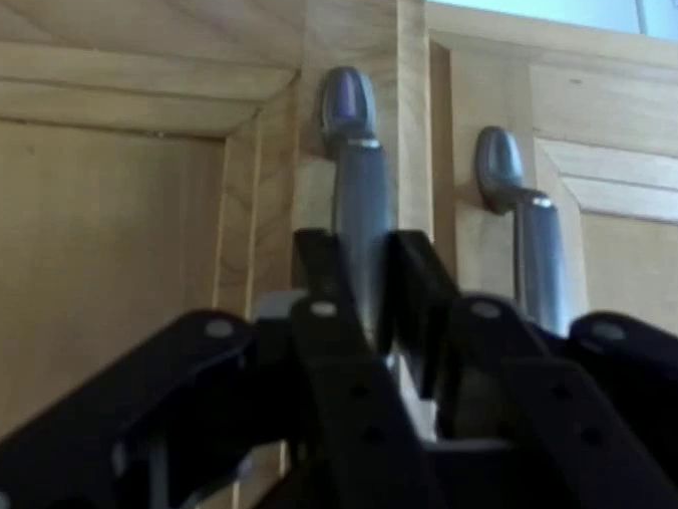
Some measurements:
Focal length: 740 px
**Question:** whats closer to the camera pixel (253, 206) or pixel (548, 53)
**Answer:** pixel (253, 206)

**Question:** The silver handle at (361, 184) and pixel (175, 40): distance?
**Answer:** 2.7 inches

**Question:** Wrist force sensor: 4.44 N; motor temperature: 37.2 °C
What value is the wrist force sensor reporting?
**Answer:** 4.44 N

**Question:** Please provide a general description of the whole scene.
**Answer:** A dark robotic gripper is positioned in front of light wooden panelled doors. Its jaws are around a silver-coloured metal handle, and a similar handle is visible to the right. A pale blue-white area appears at the top right.

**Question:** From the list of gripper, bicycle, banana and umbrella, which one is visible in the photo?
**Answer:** Gripper

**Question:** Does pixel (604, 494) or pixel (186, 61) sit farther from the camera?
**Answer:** pixel (186, 61)

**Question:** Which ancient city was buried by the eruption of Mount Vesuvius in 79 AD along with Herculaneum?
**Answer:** The ancient city of Pompeii was buried by that eruption.

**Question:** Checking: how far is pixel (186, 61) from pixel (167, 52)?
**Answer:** 0.2 inches

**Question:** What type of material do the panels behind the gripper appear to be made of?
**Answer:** The panels appear to be made of light-coloured wood.

